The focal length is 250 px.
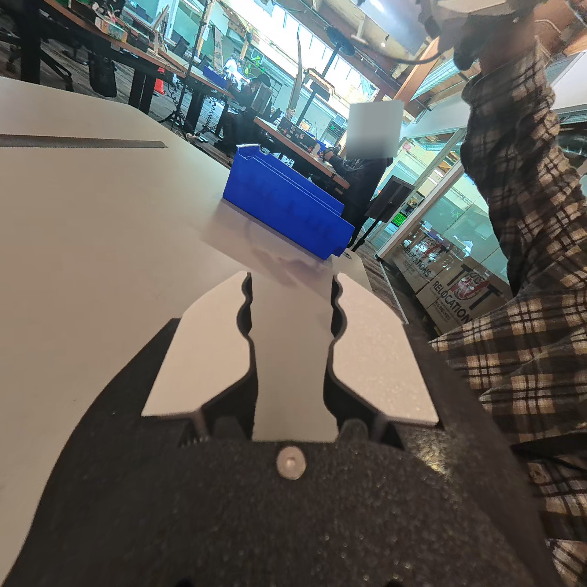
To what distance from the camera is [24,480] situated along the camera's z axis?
0.115 meters

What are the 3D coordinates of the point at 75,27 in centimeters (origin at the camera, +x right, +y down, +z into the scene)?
(-131.2, -160.3, 148.5)

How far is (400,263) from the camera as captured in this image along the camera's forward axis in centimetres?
399.3

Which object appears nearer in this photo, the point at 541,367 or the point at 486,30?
the point at 541,367

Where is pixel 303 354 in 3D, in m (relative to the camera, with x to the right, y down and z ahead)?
(0.012, 0.072, 0.290)

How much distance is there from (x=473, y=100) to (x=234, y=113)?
14.310 ft

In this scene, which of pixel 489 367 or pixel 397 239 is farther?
pixel 397 239

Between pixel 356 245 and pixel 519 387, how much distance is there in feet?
5.743

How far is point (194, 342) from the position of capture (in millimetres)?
81

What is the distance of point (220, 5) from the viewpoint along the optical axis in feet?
16.134

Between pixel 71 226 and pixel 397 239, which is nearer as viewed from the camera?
pixel 71 226

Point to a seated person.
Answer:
(365, 178)

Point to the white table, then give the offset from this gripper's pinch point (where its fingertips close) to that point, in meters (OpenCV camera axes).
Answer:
(95,238), offset (-0.198, -0.045, 0.103)

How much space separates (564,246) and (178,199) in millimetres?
578

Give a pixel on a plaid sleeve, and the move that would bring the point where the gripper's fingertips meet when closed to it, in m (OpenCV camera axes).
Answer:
(524, 222), offset (0.359, -0.100, 0.239)

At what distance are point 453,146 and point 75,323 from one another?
560.5 cm

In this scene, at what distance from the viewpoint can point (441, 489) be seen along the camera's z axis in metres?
0.046

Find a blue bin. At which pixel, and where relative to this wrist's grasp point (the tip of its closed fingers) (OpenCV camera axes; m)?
(286, 209), offset (-0.014, -0.164, 0.368)

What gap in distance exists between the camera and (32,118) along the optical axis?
34.0cm

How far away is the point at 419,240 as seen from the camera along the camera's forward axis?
3.858 metres

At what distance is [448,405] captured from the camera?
65mm
